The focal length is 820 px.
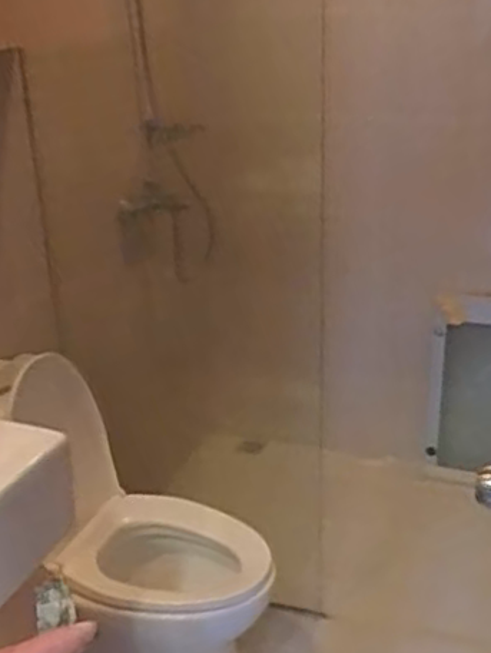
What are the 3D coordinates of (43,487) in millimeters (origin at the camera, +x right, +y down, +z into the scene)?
(-272, 219, 1109)

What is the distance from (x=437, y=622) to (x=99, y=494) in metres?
0.904

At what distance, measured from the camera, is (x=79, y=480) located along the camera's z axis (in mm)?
1757

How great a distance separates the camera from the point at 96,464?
178.0 cm

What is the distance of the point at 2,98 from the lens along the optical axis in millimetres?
1479

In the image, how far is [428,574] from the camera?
7.085ft

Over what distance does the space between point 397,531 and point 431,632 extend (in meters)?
0.413

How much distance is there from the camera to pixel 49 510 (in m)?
1.103

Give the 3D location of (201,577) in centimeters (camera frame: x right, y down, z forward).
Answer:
(-10.2, 58.6, 188.3)

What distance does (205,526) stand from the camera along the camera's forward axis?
6.137 feet

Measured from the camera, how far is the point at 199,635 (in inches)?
63.49

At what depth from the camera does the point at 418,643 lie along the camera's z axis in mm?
1936

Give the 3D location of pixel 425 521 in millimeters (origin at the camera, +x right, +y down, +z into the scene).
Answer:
(535, 579, 2375)

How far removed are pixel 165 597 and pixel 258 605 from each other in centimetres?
19.2

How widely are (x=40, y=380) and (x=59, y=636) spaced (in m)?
1.370

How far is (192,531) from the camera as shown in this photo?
6.139ft

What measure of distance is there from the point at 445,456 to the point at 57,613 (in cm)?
243.2

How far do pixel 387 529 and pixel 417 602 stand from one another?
0.312m
